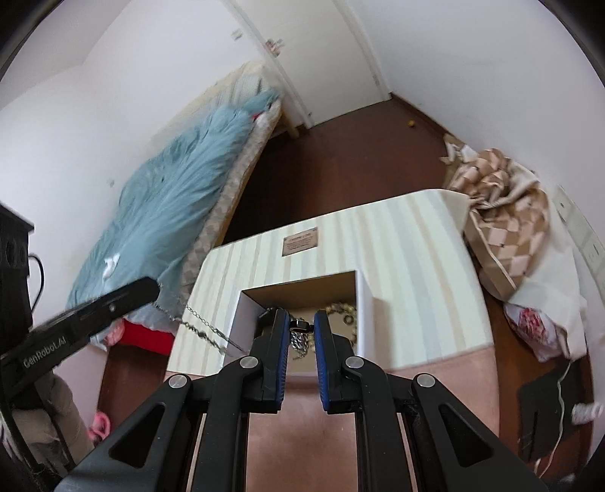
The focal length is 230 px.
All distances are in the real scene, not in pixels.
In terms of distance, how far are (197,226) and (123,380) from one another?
158.1cm

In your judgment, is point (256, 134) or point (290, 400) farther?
point (256, 134)

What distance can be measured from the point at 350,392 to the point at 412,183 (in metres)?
1.180

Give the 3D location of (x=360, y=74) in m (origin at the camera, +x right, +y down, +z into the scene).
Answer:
(0.571, -1.735, 1.661)

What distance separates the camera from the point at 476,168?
51.4cm

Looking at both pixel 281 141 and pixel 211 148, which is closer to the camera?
pixel 211 148

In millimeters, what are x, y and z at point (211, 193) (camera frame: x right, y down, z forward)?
(-313, -222, 754)

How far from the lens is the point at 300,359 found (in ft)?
0.985

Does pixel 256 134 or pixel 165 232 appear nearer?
pixel 165 232

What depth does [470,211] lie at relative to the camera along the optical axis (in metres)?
0.544

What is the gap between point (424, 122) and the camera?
131.8 centimetres

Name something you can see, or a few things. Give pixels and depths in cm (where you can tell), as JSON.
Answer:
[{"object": "small dark ring", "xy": [300, 324]}, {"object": "chain", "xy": [204, 335]}, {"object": "checked blanket", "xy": [503, 211]}, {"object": "box", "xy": [365, 302], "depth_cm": 24.6}, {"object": "pink mat", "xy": [463, 389], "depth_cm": 17.9}, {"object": "wooden bead bracelet", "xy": [346, 312]}]

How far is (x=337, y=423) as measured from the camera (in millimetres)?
224

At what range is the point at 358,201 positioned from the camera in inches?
44.73

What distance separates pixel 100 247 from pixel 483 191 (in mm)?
2130

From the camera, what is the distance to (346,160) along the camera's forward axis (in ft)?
4.702

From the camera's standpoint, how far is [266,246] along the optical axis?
491mm

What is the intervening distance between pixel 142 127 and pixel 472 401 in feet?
10.494
